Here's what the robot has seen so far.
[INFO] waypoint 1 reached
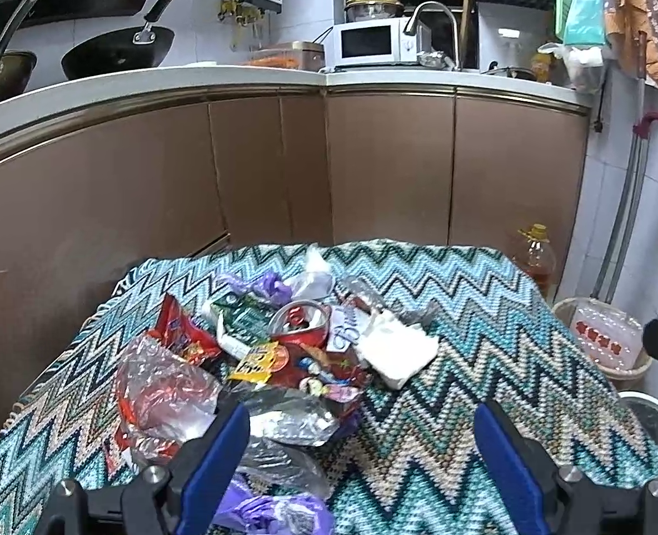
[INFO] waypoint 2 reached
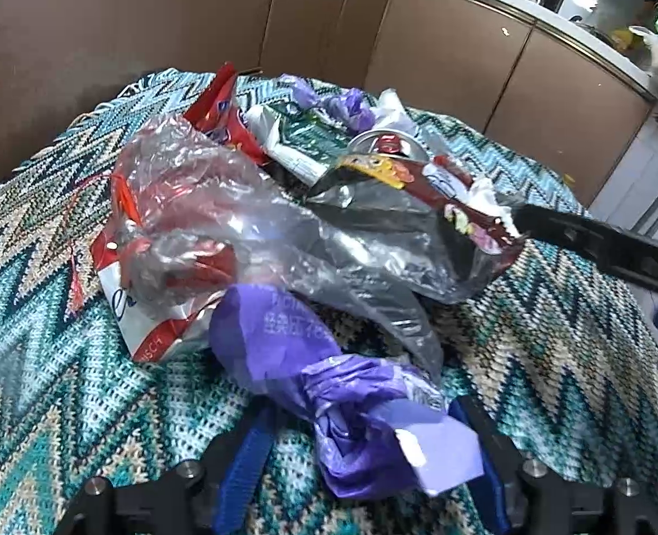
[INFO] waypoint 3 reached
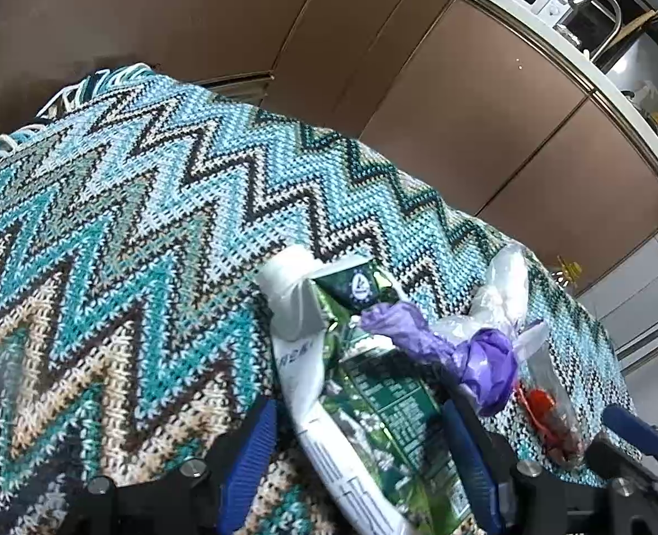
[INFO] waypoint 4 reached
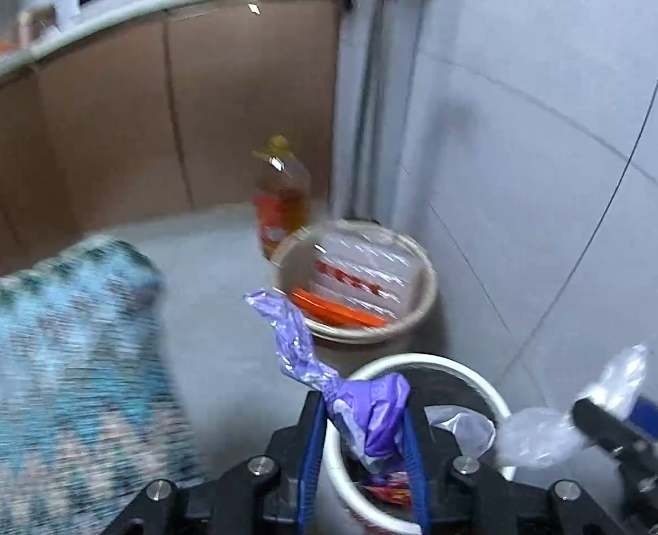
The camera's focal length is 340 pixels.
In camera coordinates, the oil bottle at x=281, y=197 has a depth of 87 cm.
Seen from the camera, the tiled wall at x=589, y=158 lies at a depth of 26 cm.
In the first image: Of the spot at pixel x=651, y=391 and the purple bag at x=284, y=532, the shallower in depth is the purple bag at x=284, y=532.
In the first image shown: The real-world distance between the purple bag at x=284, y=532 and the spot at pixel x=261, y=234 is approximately 82 cm.
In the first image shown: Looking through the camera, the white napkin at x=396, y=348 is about 28 cm away.
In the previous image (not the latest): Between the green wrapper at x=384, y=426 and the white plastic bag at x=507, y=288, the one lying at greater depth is the white plastic bag.
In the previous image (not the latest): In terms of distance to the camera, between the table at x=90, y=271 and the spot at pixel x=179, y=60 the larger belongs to the spot at pixel x=179, y=60.
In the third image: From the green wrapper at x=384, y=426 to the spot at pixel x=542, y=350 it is 13 cm.
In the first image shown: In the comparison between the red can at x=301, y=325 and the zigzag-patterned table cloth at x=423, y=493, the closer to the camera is the zigzag-patterned table cloth.
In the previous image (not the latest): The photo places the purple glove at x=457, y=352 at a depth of 11 cm.
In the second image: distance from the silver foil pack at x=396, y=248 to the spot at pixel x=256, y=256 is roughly 5 cm
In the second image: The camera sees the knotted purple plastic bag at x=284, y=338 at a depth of 10 cm.
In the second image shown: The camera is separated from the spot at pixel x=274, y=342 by 10 cm.
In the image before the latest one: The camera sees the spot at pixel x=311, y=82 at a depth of 55 cm.
